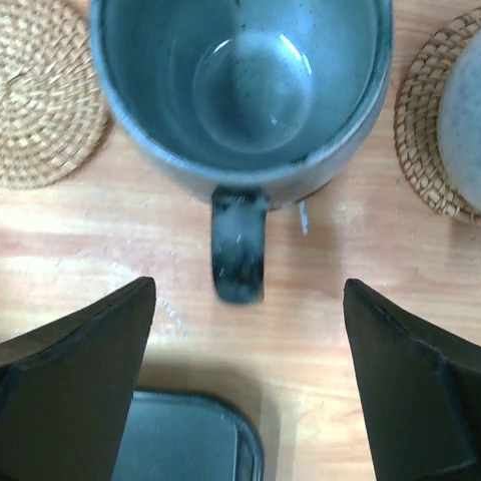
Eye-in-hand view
Prompt: If this photo were printed across a two-page spread, which page would the tan coaster at (428, 150) be on, left or right?
A: left
B: right
Response: B

Prompt: To move the tan coaster at (428, 150) away from the middle of the image, do I slide it right or left?
A: right
B: left
Response: A

